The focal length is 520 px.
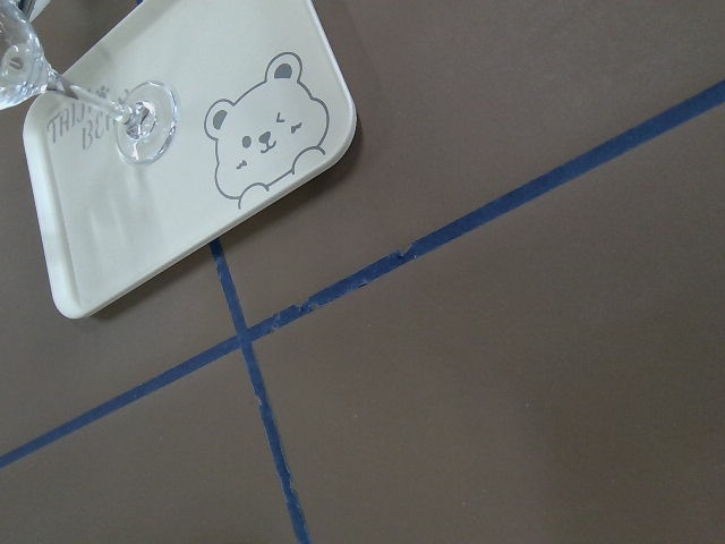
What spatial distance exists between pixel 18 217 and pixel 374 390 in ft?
1.328

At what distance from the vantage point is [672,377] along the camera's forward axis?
0.834 ft

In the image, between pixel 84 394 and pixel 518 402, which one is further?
pixel 84 394

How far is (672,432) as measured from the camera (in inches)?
9.91

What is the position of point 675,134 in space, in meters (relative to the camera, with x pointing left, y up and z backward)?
(-0.158, 0.069, -0.264)

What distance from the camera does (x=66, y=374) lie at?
1.471 ft

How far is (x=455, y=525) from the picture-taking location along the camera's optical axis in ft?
0.958

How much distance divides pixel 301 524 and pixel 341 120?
0.864 feet

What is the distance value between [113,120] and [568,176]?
378 millimetres

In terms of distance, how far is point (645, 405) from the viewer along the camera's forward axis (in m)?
0.258

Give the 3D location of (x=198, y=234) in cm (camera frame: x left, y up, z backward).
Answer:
(12.4, 2.7, -39.5)

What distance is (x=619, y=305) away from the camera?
26.8 centimetres

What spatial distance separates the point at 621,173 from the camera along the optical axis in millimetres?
274

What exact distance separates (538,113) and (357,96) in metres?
0.120

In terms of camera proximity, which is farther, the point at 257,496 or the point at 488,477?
the point at 257,496

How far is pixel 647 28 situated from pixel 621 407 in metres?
0.198

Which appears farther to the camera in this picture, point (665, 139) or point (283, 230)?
point (283, 230)

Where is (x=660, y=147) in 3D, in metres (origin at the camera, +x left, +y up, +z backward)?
(-0.152, 0.063, -0.267)

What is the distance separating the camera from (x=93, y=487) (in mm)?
420

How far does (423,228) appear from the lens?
0.319 metres

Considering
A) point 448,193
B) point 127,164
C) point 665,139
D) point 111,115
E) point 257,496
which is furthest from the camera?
point 127,164

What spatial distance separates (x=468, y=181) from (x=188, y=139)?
23.0 centimetres

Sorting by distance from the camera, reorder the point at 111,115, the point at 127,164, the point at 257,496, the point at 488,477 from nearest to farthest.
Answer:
the point at 488,477 < the point at 257,496 < the point at 111,115 < the point at 127,164
